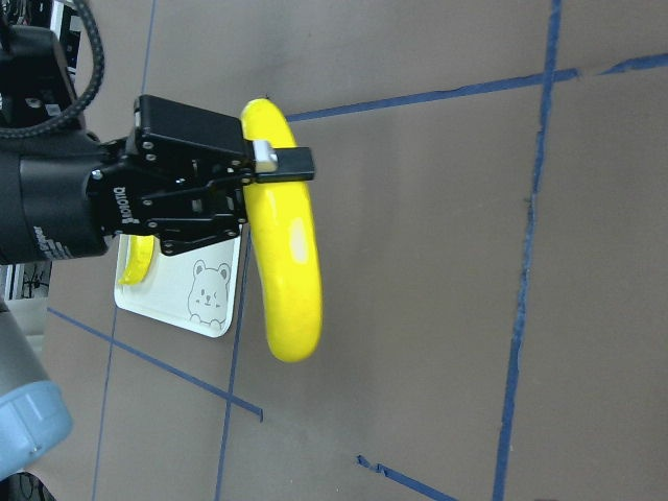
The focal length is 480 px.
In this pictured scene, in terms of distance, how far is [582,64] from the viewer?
0.41 m

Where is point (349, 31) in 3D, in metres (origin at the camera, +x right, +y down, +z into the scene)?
(0.017, -0.269, 0.598)

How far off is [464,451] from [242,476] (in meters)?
0.35

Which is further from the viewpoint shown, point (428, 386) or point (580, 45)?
point (428, 386)

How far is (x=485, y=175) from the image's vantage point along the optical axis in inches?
18.13

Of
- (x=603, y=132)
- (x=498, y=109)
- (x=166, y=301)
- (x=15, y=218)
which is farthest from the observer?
(x=166, y=301)

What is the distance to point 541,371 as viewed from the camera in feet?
1.35

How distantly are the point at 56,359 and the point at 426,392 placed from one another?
1.02 metres

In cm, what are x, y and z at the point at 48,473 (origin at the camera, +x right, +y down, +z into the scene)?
(-67.7, 53.0, 113.3)

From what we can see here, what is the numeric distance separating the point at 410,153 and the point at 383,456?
32.4cm

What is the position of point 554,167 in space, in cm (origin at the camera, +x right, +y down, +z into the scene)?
(19.0, -7.1, 41.9)

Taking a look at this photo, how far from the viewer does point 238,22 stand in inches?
30.04

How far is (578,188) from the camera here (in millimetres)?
404

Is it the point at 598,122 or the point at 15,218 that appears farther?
the point at 598,122

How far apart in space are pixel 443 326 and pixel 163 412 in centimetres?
55.5

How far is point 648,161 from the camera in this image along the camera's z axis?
37.2 centimetres

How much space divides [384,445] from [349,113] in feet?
1.25

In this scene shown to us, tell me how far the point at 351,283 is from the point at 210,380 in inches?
12.28

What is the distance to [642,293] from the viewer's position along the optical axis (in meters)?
0.37

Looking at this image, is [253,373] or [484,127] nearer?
[484,127]

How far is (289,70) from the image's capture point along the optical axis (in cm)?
67.0

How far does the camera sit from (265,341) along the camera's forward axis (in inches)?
25.76

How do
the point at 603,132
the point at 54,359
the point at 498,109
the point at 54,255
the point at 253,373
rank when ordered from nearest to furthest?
the point at 54,255, the point at 603,132, the point at 498,109, the point at 253,373, the point at 54,359
